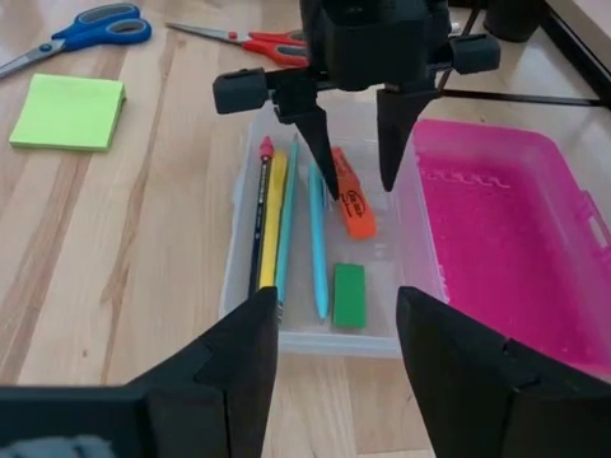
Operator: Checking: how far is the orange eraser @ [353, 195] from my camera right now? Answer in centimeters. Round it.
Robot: The camera sees the orange eraser @ [353, 195] at a depth of 33 cm.
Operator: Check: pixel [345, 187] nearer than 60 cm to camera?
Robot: Yes
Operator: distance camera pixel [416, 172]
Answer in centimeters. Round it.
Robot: Pixel [416, 172] is at a depth of 31 cm.
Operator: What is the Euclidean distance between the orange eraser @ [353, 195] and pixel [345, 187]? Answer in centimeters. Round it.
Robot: Between the orange eraser @ [353, 195] and pixel [345, 187], the distance is 1 cm.
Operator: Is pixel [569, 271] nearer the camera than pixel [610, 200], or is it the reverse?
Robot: From the camera's viewpoint, the closer of pixel [569, 271] and pixel [610, 200] is pixel [569, 271].
